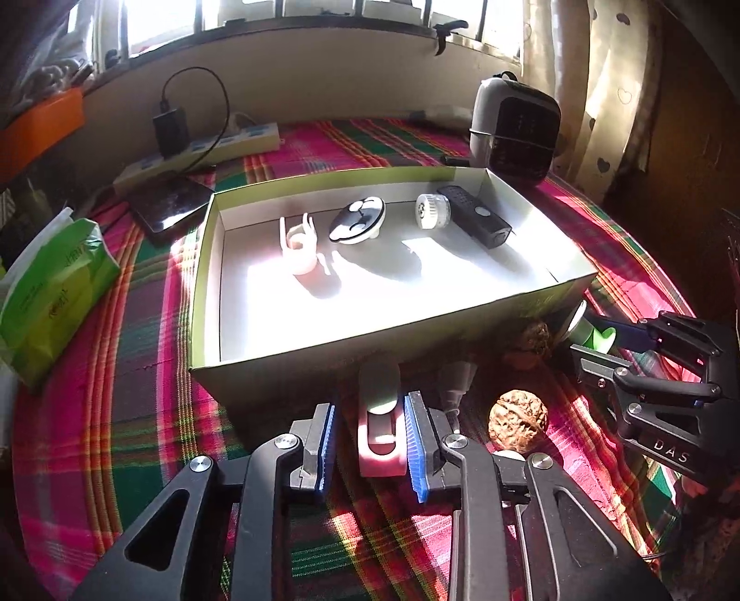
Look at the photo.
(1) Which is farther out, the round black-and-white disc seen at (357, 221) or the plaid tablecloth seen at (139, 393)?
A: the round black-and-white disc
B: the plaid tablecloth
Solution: A
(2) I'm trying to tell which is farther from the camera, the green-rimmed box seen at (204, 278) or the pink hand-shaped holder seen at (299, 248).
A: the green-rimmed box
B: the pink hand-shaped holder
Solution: B
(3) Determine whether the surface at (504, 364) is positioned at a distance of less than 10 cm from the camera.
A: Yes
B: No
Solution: B
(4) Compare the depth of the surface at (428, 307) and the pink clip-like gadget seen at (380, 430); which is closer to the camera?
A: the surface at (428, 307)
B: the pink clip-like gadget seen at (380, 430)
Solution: B
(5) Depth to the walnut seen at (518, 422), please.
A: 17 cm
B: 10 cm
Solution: B
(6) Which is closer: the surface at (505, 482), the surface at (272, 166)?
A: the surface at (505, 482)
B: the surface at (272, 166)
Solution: A
